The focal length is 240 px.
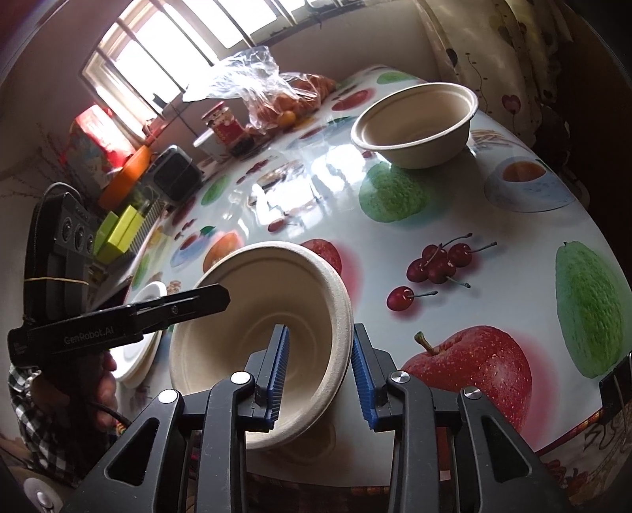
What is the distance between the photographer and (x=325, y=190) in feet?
0.859

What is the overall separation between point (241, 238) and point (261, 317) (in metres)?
0.145

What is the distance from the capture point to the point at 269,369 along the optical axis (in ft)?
0.281

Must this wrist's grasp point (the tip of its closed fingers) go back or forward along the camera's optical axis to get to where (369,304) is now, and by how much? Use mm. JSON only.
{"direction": "forward", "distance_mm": 35}

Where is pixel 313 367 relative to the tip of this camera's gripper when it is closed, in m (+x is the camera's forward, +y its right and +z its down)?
(0.025, -0.003, 0.031)

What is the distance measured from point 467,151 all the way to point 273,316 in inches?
9.16

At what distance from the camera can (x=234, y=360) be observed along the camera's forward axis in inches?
6.73

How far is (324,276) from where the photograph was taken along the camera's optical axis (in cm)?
12.9

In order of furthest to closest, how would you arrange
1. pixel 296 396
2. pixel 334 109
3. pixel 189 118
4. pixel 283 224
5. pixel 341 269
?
pixel 189 118 > pixel 334 109 > pixel 283 224 > pixel 341 269 > pixel 296 396

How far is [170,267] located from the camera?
1.232 ft

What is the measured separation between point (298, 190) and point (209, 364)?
221 mm

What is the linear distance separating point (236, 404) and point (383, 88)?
49.5 cm

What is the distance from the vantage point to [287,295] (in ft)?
0.558

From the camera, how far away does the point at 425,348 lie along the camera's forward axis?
12.9 cm

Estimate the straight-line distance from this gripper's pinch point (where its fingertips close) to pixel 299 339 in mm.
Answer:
44

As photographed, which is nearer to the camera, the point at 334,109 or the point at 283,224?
the point at 283,224

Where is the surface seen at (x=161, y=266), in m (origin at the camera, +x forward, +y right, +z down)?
(0.404, -0.298, -0.002)

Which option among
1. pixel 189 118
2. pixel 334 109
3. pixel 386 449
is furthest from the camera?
pixel 189 118

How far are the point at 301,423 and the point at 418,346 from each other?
8.2cm

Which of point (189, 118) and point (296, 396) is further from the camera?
point (189, 118)

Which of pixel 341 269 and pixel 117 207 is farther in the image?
pixel 117 207

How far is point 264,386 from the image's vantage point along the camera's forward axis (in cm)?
7.5

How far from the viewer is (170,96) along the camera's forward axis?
585mm

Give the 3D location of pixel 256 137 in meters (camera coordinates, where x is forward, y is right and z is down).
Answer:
(0.504, -0.139, -0.309)

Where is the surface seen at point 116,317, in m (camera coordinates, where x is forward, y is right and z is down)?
(0.089, -0.098, 0.025)

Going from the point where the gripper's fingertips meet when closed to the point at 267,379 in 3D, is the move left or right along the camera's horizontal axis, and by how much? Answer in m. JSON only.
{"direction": "left", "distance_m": 0.018}

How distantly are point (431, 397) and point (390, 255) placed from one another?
126 millimetres
